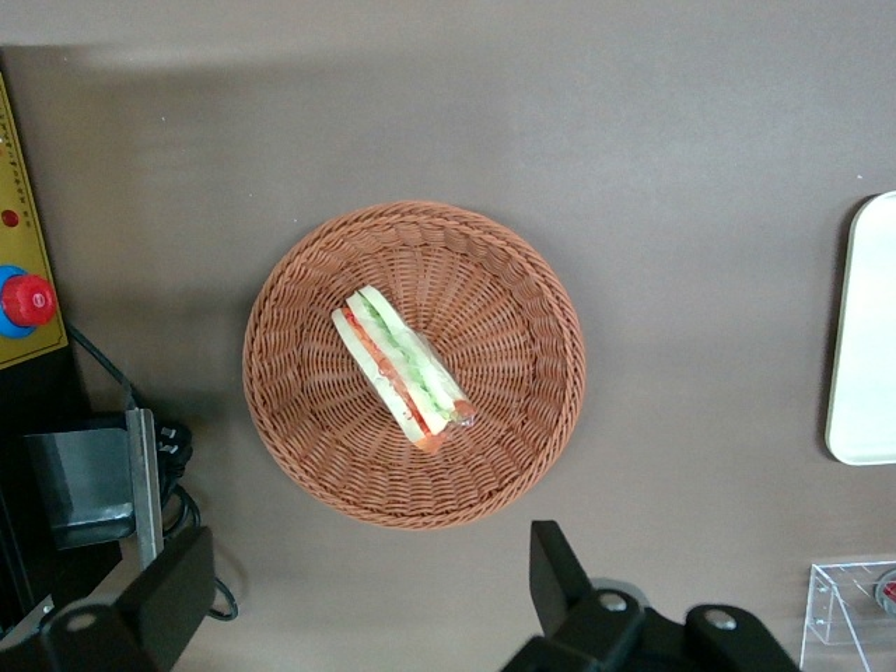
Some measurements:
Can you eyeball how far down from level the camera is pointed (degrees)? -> 77
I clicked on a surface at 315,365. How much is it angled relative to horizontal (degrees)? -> 2
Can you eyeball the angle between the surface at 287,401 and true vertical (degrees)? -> 31
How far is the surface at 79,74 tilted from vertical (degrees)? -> 90
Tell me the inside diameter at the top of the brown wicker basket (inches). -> 10.8
